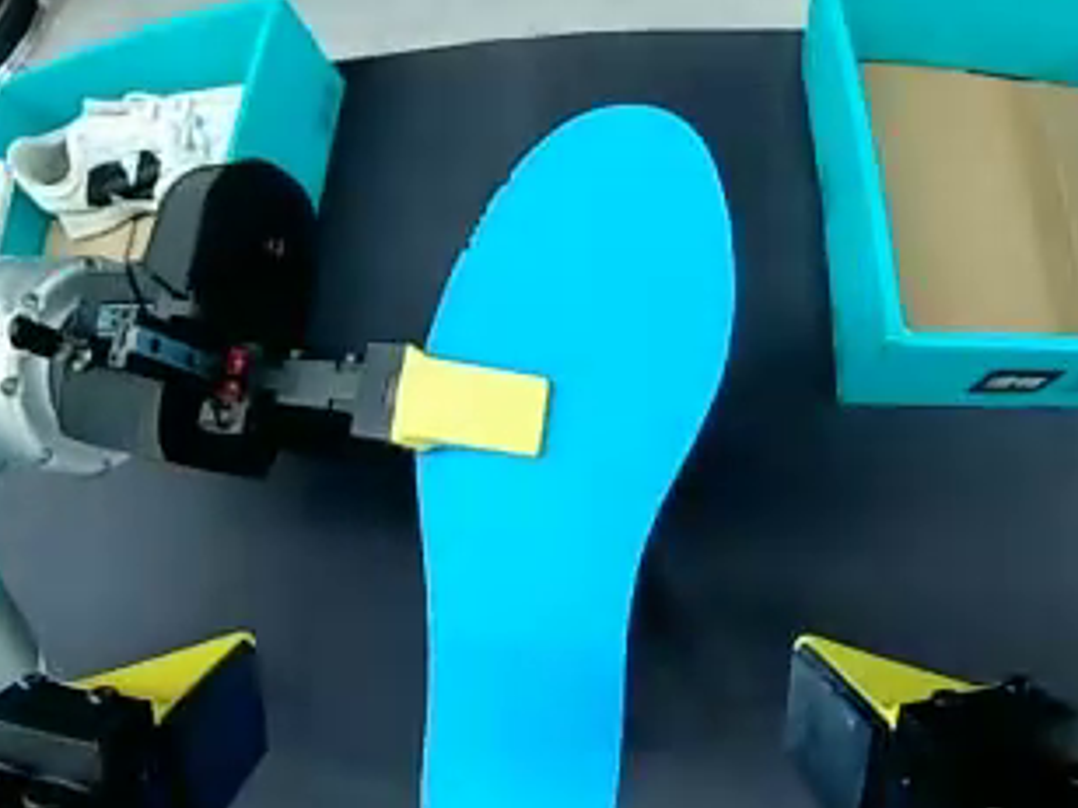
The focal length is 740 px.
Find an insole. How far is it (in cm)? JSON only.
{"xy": [593, 281], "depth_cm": 21.2}
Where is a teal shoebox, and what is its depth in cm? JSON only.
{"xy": [974, 26], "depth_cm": 45.6}
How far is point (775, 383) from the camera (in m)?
0.490
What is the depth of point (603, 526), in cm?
19.5
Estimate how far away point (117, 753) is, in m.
0.065
